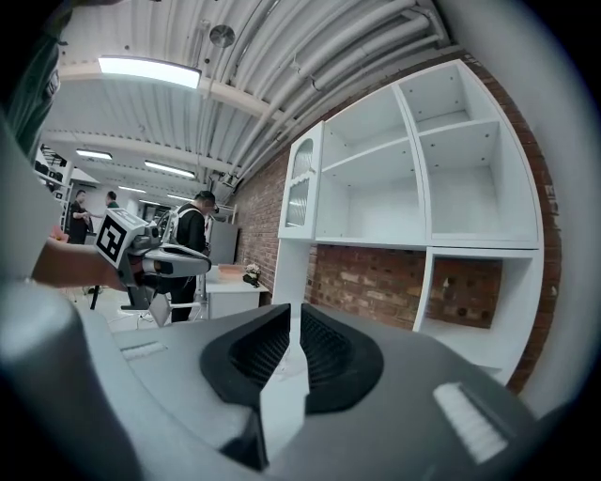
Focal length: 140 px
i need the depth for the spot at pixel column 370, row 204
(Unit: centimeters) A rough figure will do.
around 68 centimeters
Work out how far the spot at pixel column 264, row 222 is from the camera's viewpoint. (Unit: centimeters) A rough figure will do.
around 192 centimeters
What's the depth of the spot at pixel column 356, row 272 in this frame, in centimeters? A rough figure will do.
around 77 centimeters
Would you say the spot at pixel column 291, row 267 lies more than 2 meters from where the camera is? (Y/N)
N
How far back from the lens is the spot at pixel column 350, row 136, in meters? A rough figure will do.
around 0.75 meters
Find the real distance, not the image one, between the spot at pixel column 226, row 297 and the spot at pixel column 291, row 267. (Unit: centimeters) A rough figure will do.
around 84 centimeters
